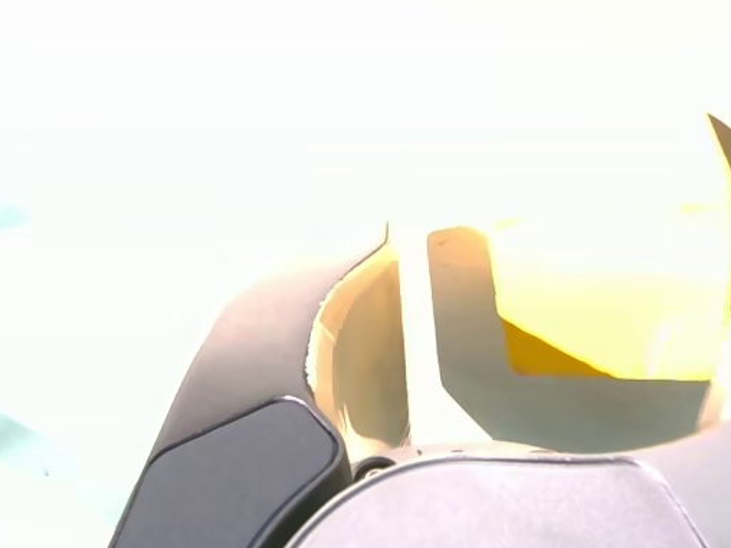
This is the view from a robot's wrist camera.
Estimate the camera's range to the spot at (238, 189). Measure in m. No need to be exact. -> 0.16 meters
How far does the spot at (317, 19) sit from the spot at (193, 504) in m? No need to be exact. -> 0.10 meters
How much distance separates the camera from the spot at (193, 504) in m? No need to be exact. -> 0.07 meters
